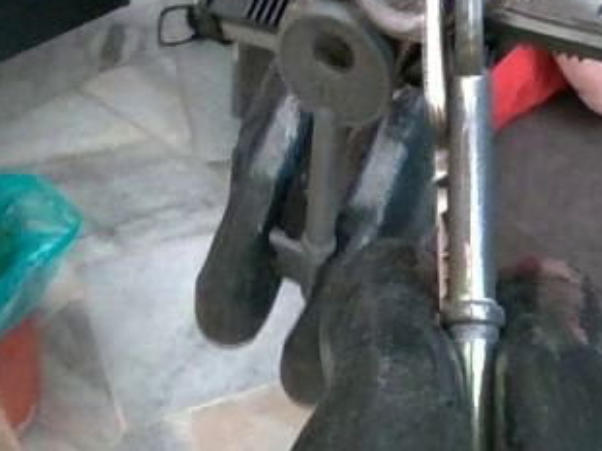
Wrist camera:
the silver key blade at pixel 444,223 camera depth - 83 millimeters
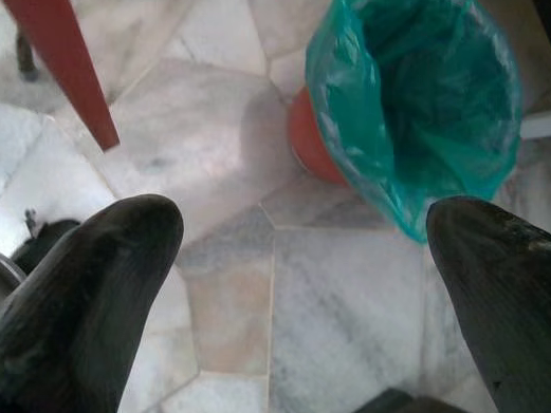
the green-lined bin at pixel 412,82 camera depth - 598 millimeters
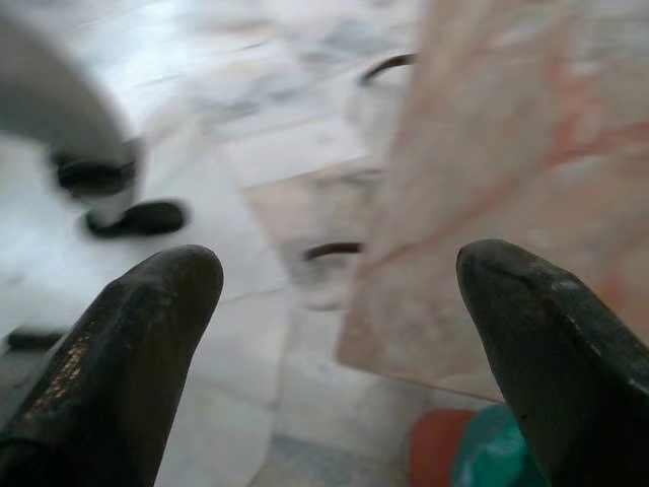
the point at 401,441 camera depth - 813 millimeters
